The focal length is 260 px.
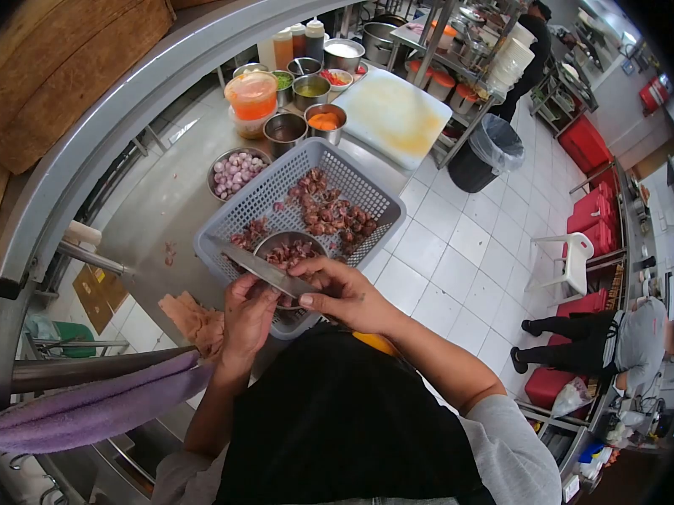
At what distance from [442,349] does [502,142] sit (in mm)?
1643

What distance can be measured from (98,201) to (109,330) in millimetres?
928

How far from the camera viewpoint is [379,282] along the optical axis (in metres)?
1.49

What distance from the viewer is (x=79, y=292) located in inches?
43.34

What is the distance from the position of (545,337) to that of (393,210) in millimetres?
1799

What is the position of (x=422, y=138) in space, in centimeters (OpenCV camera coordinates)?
(27.9, -36.8, 74.5)

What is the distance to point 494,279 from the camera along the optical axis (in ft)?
5.04

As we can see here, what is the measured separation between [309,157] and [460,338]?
1.41m

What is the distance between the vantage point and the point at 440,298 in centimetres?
149.3

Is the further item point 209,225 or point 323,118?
point 323,118

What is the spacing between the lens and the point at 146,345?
1.15 meters

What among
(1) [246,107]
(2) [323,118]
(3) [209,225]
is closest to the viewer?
(3) [209,225]

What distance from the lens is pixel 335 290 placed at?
1.237ft

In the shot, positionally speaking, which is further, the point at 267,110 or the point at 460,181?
the point at 460,181

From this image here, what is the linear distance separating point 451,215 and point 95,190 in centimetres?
243.2

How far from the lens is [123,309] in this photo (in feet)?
3.84

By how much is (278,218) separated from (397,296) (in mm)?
1031

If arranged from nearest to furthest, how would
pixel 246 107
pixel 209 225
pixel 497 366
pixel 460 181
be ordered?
pixel 209 225, pixel 246 107, pixel 497 366, pixel 460 181

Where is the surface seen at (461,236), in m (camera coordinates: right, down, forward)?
(0.841, -0.115, 1.601)

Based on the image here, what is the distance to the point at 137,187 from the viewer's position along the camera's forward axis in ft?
1.98

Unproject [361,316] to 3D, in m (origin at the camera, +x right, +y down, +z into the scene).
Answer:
(0.031, 0.080, 0.318)

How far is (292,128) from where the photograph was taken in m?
0.64
